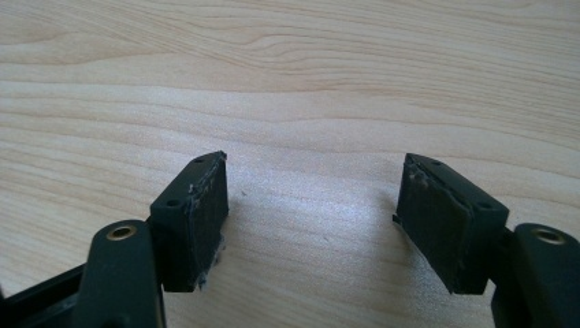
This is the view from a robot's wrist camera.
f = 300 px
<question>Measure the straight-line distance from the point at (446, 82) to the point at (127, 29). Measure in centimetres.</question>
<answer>16.0 centimeters</answer>
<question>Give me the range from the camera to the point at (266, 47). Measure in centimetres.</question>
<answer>14.6 centimeters</answer>
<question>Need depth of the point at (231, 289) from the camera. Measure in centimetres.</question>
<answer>9.3 centimeters</answer>
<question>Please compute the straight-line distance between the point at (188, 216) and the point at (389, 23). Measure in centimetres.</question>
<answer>14.5 centimeters</answer>
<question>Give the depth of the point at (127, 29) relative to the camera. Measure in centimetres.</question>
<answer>15.3 centimeters</answer>
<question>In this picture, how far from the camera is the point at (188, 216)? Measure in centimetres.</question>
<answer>6.4 centimeters</answer>
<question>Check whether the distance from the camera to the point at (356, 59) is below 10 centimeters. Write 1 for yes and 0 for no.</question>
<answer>0</answer>
